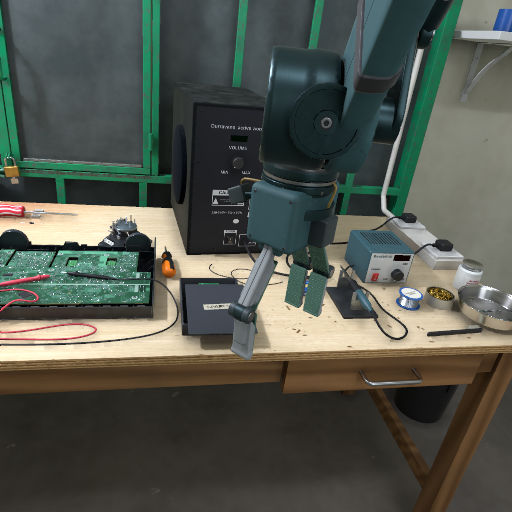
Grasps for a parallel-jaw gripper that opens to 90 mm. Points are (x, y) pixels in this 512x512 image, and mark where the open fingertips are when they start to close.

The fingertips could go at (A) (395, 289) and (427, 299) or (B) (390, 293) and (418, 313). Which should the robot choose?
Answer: B

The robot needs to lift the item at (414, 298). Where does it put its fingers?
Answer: [[392, 296], [425, 307]]

